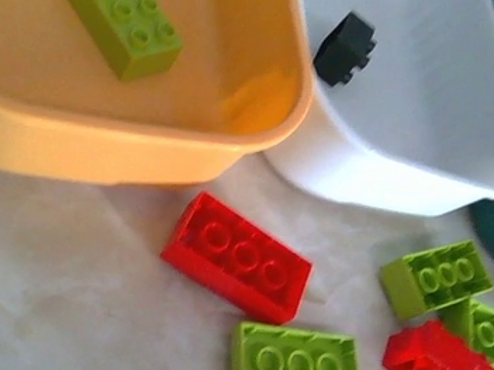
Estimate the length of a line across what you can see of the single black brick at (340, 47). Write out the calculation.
Real size: about 3.0 cm
Edges: (327, 35), (363, 68)
Apparent size = sqrt((363 - 327)^2 + (68 - 35)^2) = 49 px
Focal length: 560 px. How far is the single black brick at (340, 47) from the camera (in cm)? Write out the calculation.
Distance from the camera = focal length * real size / apparent size = 560 * 3.0 / 49 = 34.3 cm
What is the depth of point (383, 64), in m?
0.387
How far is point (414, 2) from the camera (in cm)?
41.0
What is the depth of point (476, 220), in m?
0.367
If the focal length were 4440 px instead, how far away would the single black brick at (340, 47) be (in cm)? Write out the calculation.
Distance from the camera = focal length * real size / apparent size = 4440 * 3.0 / 49 = 271.8 cm
